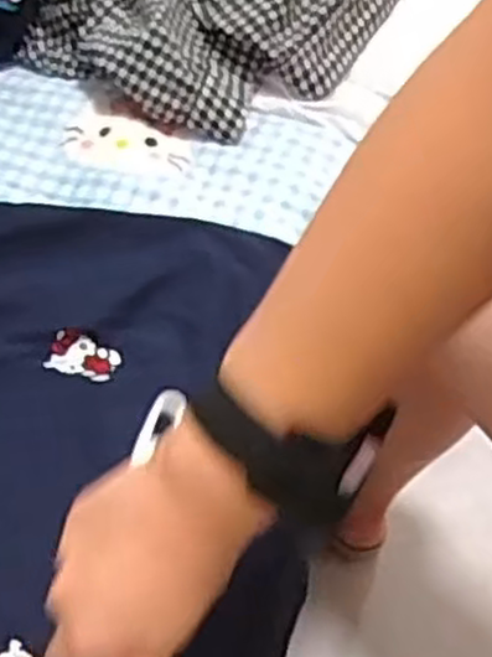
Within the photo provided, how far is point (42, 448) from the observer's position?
1.756 feet

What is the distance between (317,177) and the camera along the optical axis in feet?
2.331

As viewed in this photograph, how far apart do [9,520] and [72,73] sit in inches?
16.13

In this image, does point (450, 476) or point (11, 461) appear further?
point (450, 476)

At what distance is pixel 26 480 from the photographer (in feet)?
1.714

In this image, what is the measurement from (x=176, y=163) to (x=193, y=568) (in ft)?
1.248

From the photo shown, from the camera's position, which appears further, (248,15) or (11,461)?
(248,15)

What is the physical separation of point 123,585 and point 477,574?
2.200 feet

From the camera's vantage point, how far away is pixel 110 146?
0.694 meters

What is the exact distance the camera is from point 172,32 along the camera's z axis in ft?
2.310

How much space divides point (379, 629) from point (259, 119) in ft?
1.717

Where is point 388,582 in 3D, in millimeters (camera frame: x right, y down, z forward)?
(144, 259, 957)

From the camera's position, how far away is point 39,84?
29.69 inches

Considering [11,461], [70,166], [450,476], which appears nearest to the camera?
[11,461]

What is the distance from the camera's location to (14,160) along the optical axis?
0.697 m

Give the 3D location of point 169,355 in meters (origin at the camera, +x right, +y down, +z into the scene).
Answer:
(-0.049, 0.017, 0.587)

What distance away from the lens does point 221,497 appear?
15.07 inches

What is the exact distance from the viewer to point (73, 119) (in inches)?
28.49

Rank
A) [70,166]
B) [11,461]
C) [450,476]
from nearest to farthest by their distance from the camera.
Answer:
1. [11,461]
2. [70,166]
3. [450,476]

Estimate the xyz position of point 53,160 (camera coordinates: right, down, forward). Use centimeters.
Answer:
(-14.7, -12.8, 69.9)

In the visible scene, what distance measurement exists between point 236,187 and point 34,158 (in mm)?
157

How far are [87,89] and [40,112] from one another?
0.145 feet
